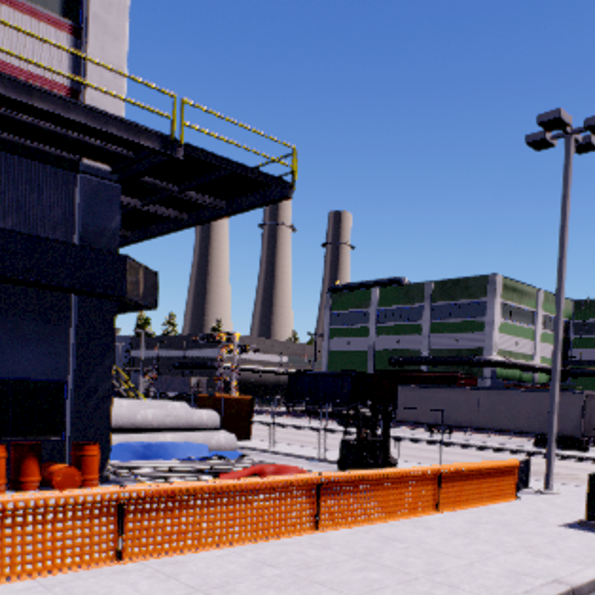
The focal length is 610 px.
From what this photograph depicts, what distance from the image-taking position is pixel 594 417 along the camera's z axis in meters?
32.0

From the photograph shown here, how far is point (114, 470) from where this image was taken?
15799 mm

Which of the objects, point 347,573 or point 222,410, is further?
point 222,410

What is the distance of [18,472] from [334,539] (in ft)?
27.1

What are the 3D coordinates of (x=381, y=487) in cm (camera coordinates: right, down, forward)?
(159, 361, 1100)

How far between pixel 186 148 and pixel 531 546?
11.3 meters

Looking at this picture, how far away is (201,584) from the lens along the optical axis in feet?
23.4

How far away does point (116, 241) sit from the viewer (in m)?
17.0

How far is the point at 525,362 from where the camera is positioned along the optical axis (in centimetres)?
5719

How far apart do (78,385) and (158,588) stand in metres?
9.74

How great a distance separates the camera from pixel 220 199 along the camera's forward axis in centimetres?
1886

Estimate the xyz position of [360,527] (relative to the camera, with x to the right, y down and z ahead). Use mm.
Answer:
(1125, 4156, 10407)

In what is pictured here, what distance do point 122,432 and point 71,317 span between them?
19.0ft

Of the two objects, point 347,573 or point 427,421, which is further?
point 427,421

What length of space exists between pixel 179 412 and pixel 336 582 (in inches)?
611

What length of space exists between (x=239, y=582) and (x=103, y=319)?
10.5 m

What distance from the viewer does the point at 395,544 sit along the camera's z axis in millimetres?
9157

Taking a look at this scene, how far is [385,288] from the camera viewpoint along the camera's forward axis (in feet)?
225

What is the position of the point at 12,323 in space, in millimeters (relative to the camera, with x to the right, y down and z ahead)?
(-6343, 785, 15545)

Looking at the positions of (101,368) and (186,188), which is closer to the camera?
(101,368)

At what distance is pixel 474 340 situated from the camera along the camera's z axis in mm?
57756

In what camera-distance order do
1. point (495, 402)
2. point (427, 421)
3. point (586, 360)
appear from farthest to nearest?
point (586, 360) > point (427, 421) > point (495, 402)

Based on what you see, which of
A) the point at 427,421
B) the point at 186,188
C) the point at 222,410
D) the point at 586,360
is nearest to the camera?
the point at 186,188
